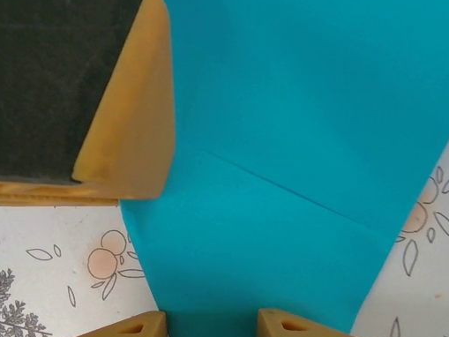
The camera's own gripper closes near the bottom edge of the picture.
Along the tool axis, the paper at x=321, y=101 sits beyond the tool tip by 4.4 cm.
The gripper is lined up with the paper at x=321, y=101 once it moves 3.5 cm right and 5.2 cm up.
